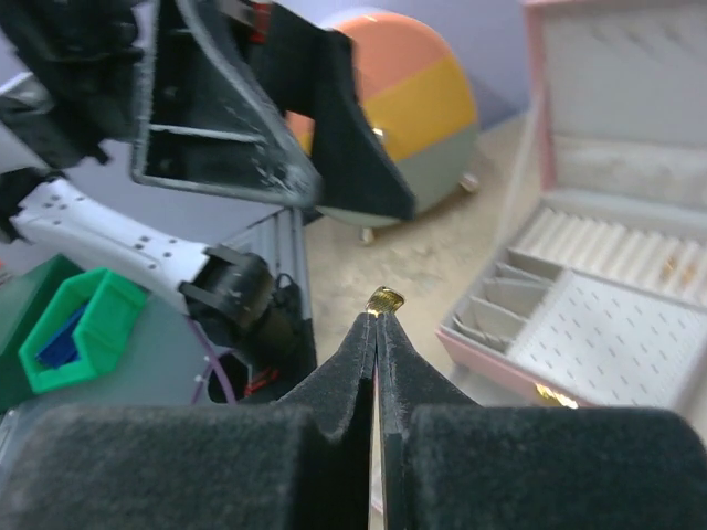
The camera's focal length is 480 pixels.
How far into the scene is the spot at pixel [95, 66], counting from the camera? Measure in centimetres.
27.3 centimetres
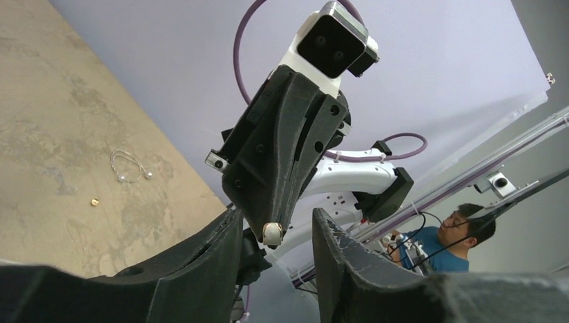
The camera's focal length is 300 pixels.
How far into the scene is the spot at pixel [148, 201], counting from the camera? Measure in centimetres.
60.1 centimetres
